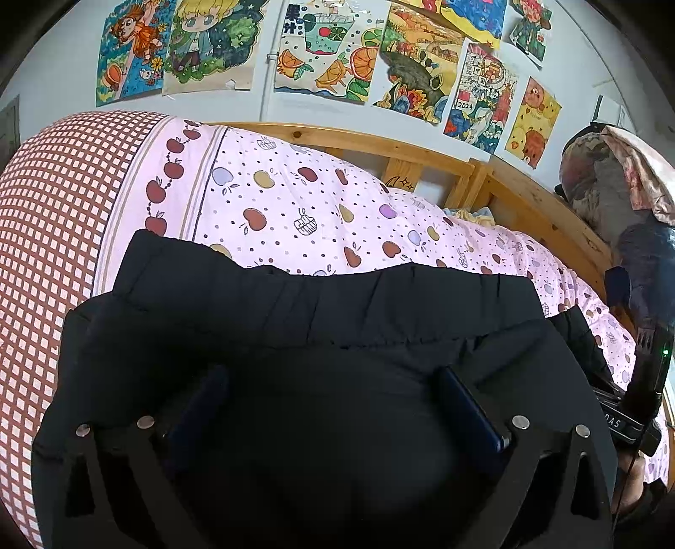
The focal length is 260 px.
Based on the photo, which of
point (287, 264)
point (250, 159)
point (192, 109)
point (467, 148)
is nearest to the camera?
point (287, 264)

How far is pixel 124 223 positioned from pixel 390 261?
0.744ft

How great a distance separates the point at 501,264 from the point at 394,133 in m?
0.582

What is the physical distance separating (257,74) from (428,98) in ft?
1.667

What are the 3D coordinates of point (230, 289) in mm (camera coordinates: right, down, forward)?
(-57, -2, 135)

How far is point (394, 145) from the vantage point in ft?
2.171

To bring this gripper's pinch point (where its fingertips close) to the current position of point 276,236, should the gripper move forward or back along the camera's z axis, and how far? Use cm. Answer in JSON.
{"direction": "forward", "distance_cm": 6.8}

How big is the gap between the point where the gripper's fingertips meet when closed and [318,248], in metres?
0.110

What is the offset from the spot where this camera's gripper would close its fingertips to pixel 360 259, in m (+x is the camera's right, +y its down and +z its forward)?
(0.023, -0.064, 0.097)

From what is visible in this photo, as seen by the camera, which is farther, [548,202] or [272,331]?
[548,202]

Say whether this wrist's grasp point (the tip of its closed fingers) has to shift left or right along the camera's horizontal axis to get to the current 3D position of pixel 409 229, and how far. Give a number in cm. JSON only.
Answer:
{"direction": "right", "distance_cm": 8.5}

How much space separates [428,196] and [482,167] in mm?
230

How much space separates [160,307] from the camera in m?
0.113

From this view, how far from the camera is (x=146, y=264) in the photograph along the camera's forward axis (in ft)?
0.385

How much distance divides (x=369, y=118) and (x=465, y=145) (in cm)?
36.7

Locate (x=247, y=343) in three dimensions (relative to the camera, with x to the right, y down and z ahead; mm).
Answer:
(-44, 26, 126)

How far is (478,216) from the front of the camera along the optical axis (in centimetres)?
73.9

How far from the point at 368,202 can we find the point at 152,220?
0.215 meters

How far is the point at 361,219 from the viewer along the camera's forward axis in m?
0.256

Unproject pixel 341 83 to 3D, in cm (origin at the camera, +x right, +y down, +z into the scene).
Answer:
(1.8, -57.5, 54.8)

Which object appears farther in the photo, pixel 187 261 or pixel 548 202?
pixel 548 202

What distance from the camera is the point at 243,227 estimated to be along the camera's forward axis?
0.188m

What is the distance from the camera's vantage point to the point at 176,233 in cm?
15.7

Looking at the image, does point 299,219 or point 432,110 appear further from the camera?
point 432,110

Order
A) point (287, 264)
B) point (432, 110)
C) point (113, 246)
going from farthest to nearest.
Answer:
point (432, 110)
point (287, 264)
point (113, 246)

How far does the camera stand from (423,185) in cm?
80.5

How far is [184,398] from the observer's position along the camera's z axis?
77mm
